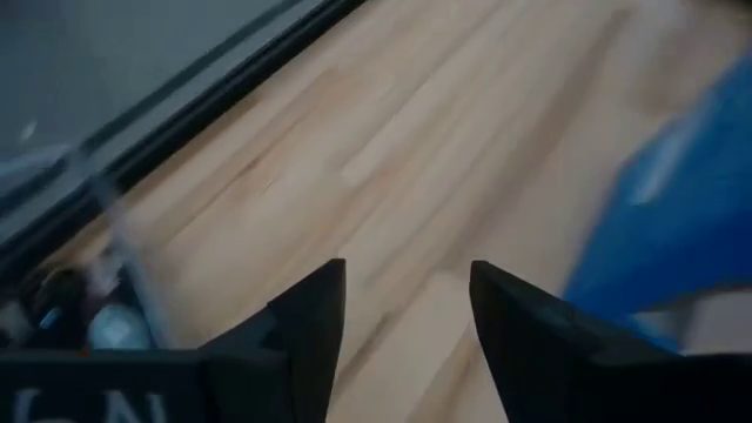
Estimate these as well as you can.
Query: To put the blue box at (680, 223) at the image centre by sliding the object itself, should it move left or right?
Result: Left
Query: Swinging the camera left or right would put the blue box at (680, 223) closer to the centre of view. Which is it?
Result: Right
